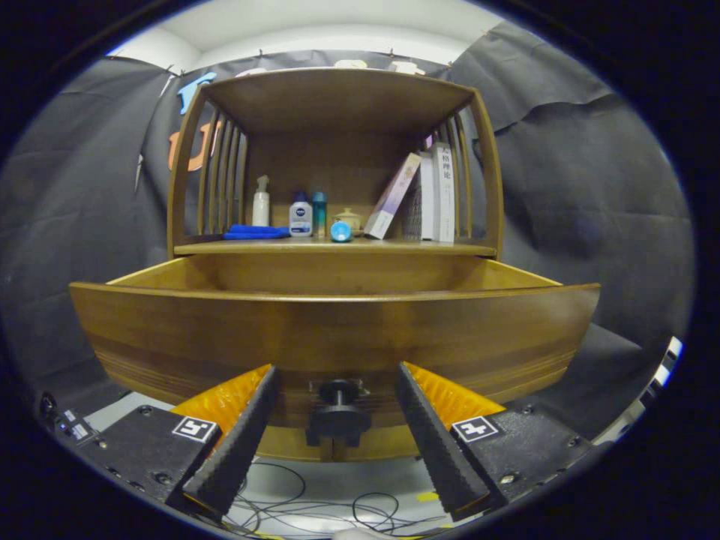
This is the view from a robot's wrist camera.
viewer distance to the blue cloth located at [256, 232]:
19.7 in
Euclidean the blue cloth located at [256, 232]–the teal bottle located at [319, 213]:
7.6 in
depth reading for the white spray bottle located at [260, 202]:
22.8 in
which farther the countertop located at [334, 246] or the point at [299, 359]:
the countertop located at [334, 246]
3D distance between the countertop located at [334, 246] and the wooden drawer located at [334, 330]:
8.0 in
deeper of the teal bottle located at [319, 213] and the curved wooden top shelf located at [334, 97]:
the teal bottle
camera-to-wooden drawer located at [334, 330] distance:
5.6 in
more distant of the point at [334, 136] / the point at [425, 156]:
the point at [334, 136]
